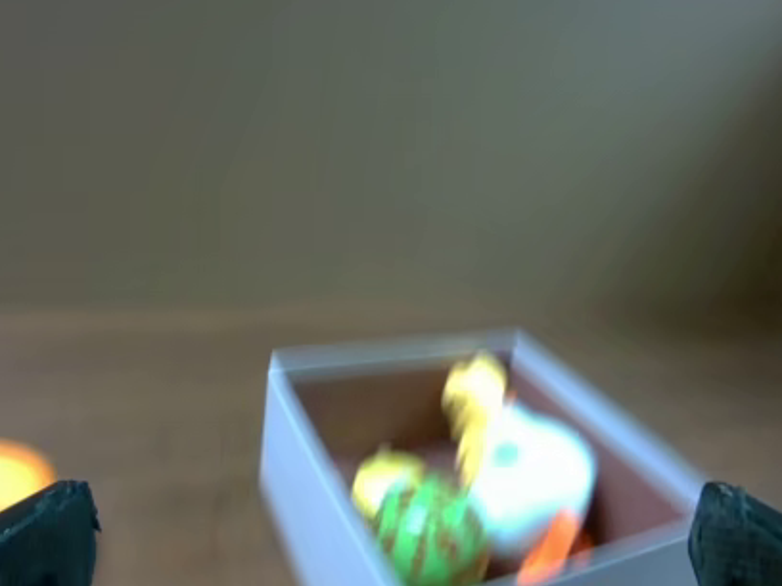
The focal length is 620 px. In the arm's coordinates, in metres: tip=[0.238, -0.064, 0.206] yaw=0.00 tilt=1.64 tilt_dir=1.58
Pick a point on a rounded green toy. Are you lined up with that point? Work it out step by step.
Rounded green toy: pixel (426, 523)
Spot straight below the gripper: below the picture
Gap right in the picture ~ 0.041 m
Gap up in the picture ~ 0.174 m
Picture right, in the arm's axes = (cos(yaw), sin(yaw)) = (cos(0.00), sin(0.00)) = (1.000, 0.000)
Picture up, in the arm's axes = (-sin(yaw), cos(yaw)) = (0.000, 1.000)
Move = gap right * picture right + gap up * picture up = 0.041 * (1.000, 0.000) + 0.174 * (0.000, 1.000) = (0.041, 0.174) m
Target = tip + move = (0.238, -0.064) + (0.041, 0.174) = (0.279, 0.110) m
Distance to move = sqrt(0.041**2 + 0.174**2) = 0.179 m
Lined up (within 0.02 m)? 0.179 >= 0.02, so no
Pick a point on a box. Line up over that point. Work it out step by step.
Box: pixel (353, 395)
Spot straight below the gripper: below the picture
Gap right in the picture ~ -0.003 m
Gap up in the picture ~ 0.287 m
Picture right, in the arm's axes = (cos(yaw), sin(yaw)) = (cos(0.00), sin(0.00)) = (1.000, 0.000)
Picture up, in the arm's axes = (-sin(yaw), cos(yaw)) = (0.000, 1.000)
Move = gap right * picture right + gap up * picture up = -0.003 * (1.000, 0.000) + 0.287 * (0.000, 1.000) = (-0.003, 0.287) m
Target = tip + move = (0.238, -0.064) + (-0.003, 0.287) = (0.235, 0.223) m
Distance to move = sqrt((-0.003)**2 + 0.287**2) = 0.287 m
Lined up before moving (within 0.02 m)? 0.287 >= 0.02, so no
